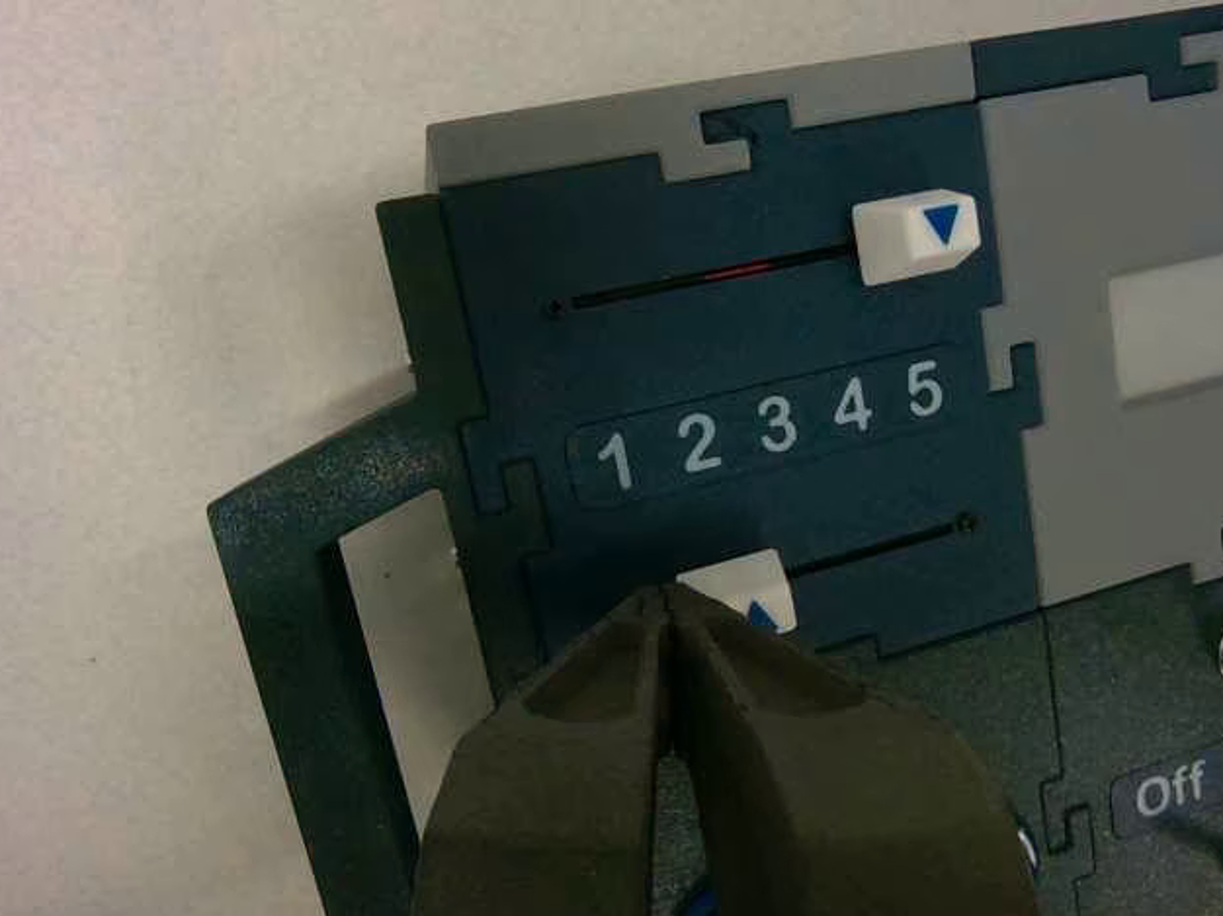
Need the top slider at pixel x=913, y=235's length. 20 millimeters
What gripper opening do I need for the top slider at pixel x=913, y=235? 13 millimeters
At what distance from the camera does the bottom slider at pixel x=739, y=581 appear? 147 millimeters
